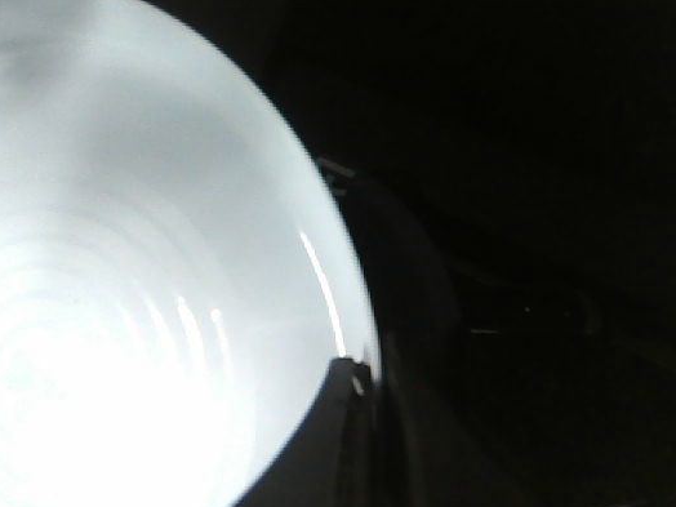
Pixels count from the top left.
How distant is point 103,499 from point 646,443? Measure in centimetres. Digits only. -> 13.1
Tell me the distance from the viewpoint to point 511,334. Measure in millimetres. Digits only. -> 172
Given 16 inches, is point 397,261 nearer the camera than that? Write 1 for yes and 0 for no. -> 1
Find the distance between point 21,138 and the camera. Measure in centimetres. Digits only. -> 15.0
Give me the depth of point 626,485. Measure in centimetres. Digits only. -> 16.1
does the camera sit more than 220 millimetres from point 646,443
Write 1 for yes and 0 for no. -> 0
